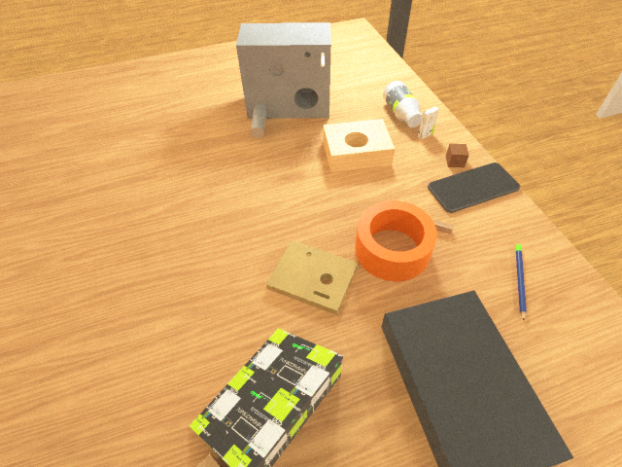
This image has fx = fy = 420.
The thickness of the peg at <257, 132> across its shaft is 2.4cm.
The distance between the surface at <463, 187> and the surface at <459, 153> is 6.4cm.
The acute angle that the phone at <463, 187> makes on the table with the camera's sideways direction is 22°.
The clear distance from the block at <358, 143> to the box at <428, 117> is 6.7cm.
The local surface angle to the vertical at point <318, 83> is 0°.
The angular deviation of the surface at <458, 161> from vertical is 0°.
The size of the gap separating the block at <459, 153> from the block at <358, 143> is 9.7cm.
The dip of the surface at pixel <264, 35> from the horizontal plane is 0°.
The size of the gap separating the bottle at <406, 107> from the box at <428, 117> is 1.3cm.
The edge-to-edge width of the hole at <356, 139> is 4.2cm.
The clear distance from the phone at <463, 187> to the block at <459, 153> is 1.3cm.
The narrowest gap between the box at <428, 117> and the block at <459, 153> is 5.8cm.
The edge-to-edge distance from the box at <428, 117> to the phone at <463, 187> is 10.7cm.
